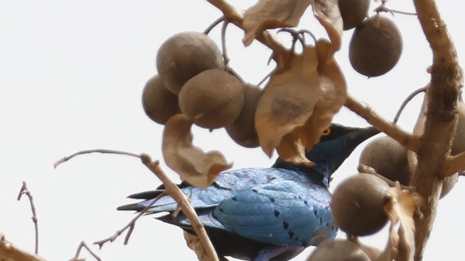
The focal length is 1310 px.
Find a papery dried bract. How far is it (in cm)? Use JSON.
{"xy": [288, 99], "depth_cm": 85.6}
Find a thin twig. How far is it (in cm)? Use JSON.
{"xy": [205, 242], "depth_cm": 107.8}
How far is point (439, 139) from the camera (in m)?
0.963
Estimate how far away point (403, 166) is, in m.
1.009
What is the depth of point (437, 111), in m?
0.963
